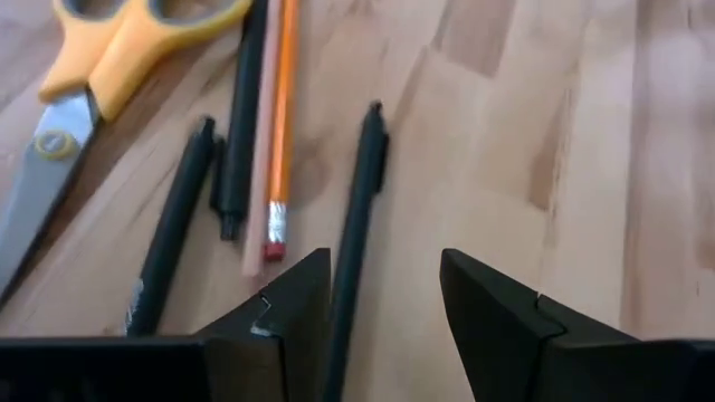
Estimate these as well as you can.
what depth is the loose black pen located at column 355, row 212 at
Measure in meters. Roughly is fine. 0.15 meters
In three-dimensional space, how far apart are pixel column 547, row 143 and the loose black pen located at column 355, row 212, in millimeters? 119 millimeters
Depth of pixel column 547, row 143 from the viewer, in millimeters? 195 millimeters
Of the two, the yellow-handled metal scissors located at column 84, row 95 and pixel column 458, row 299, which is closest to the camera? pixel column 458, row 299
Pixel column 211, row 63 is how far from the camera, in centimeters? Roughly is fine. 16 centimeters
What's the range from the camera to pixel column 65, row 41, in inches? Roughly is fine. 5 inches
